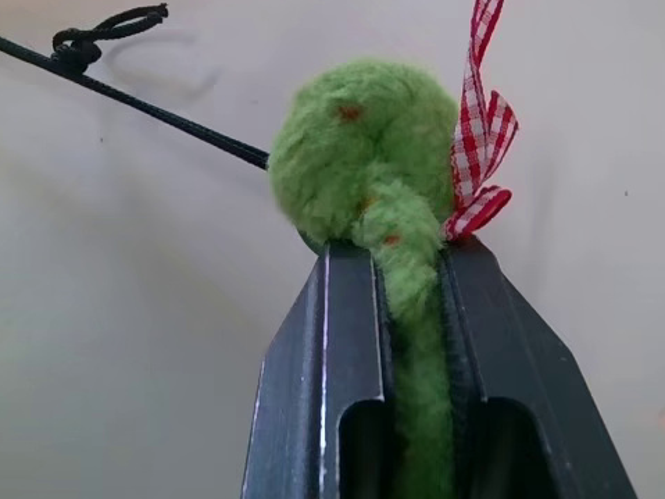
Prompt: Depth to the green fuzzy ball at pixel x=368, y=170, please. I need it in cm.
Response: 8.5 cm.

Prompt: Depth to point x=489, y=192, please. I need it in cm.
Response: 8.8 cm.

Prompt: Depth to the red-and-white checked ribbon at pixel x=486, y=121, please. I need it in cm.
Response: 9.0 cm.

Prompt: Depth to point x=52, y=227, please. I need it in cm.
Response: 12.7 cm.

